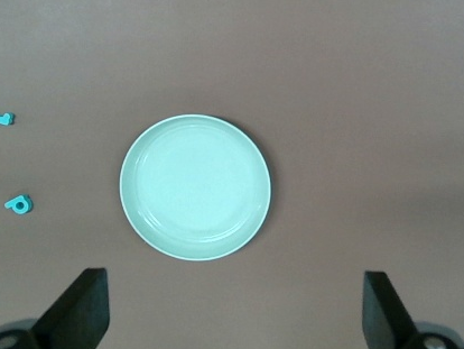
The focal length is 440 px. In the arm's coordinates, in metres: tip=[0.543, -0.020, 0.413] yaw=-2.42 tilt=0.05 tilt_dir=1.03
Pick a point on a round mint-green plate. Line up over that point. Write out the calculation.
Round mint-green plate: pixel (194, 174)
Going straight down, the gripper lands at: (271, 127)
Gap right in the image ~ -0.104 m
Gap up in the image ~ -0.063 m
Image right, in the arm's axes = (cos(yaw), sin(yaw)) = (cos(-2.42), sin(-2.42)) = (-0.751, -0.661)
Image up, in the arm's axes = (-sin(yaw), cos(yaw)) = (0.661, -0.751)
Move = gap right * image right + gap up * image up = -0.104 * (-0.751, -0.661) + (-0.063) * (0.661, -0.751) = (0.036, 0.116) m
New position = tip + move = (0.543, -0.020) + (0.036, 0.116) = (0.579, 0.096) m
Distance to move = sqrt(0.036**2 + 0.116**2) = 0.121 m
Lined up before the move (within 0.02 m)? 0.121 >= 0.02, so no
